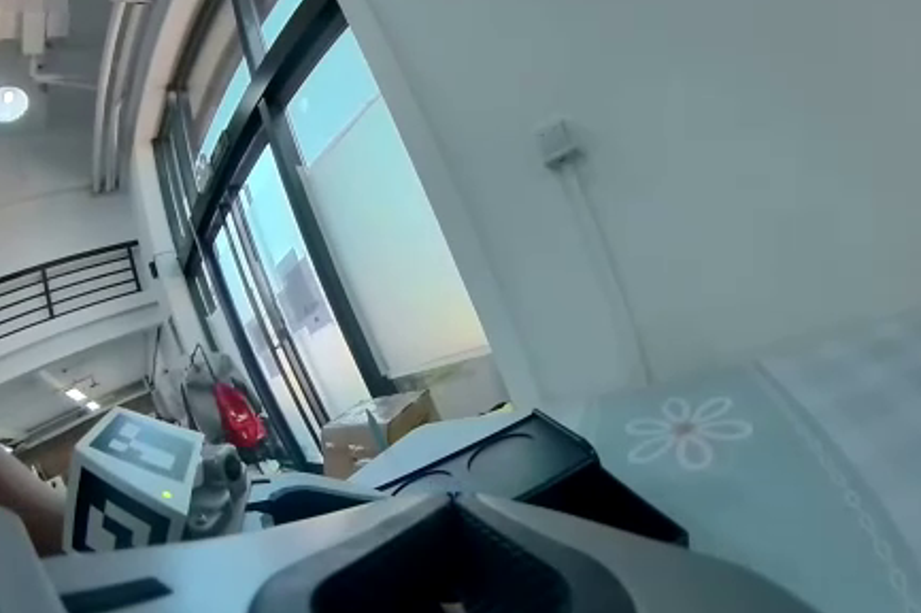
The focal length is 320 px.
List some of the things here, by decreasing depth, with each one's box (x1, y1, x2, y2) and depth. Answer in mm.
red bag: [215, 383, 266, 449]; 2199 mm
cardboard box: [321, 390, 438, 479]; 1189 mm
black plastic tray: [379, 411, 689, 547]; 306 mm

